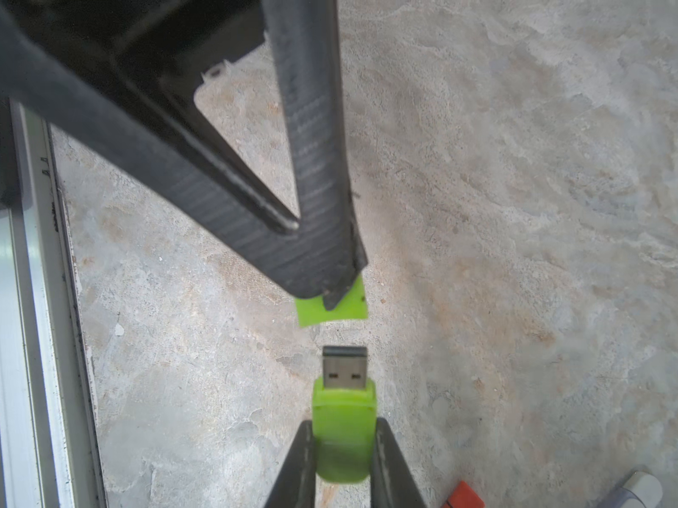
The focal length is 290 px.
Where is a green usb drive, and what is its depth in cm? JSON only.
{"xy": [343, 388], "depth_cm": 8.2}
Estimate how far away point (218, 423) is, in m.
0.196
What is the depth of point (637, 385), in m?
0.212
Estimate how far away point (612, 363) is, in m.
0.215
